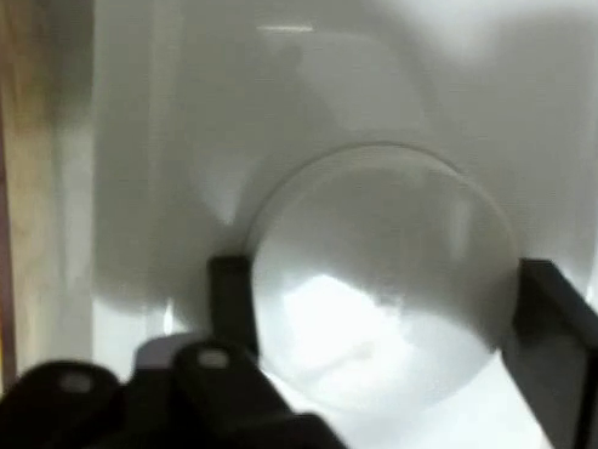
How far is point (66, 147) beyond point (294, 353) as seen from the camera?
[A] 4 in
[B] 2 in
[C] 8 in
C
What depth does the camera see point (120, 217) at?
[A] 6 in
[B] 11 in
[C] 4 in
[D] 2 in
A
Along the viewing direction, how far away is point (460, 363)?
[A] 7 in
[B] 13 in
A
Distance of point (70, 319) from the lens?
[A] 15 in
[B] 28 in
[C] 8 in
A
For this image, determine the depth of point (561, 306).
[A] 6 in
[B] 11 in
A
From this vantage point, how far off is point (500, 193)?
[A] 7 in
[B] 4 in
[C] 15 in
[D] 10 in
A
